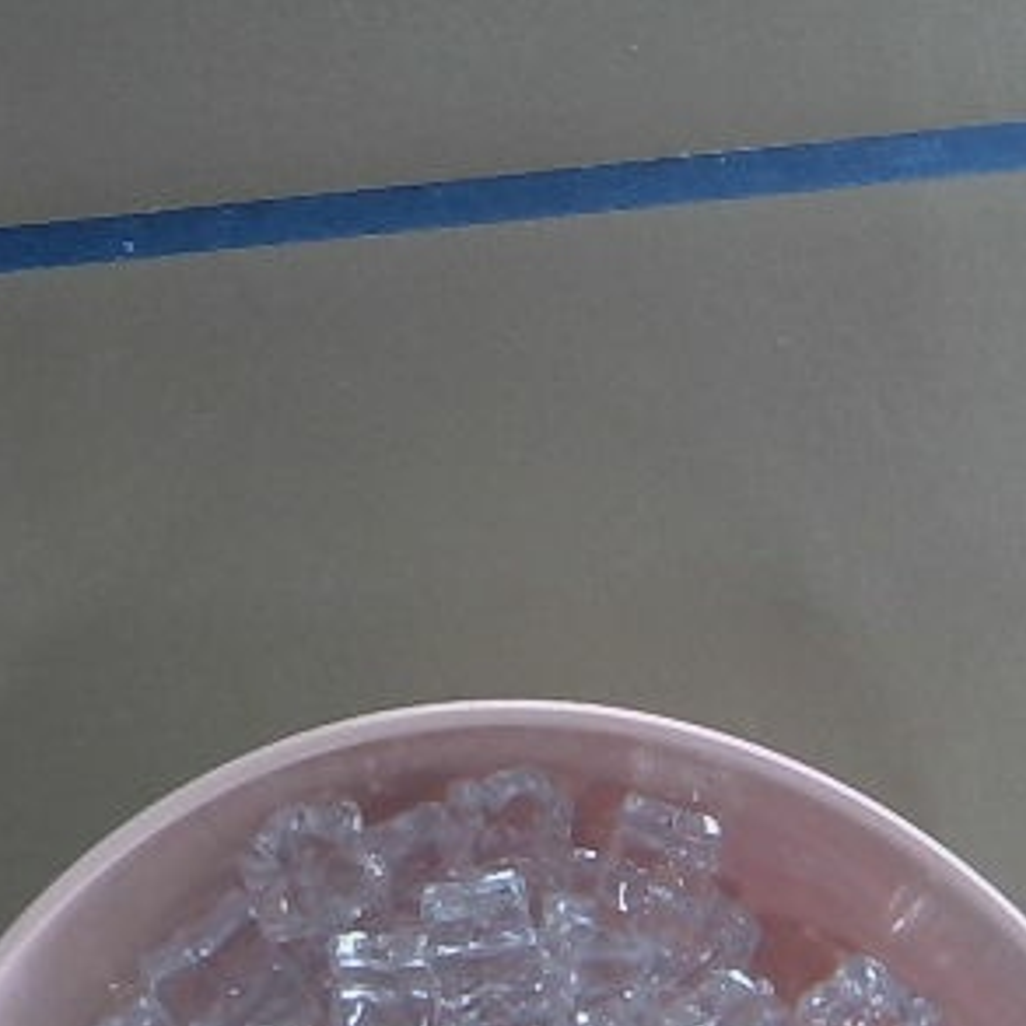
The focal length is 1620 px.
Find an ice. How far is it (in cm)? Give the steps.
Pixel: (313, 880)
Opposite edges: (251, 894), (364, 848)
Size in pixels = √((364 - 251)² + (894 - 848)²) = 122 px
True size ≈ 2.2 cm
Distance = focal length · true size / size in pixels = 1620 · 2.2 / 122 = 29.2 cm
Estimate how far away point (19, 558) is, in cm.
35.0
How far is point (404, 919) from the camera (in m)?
0.292
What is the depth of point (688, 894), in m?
0.286
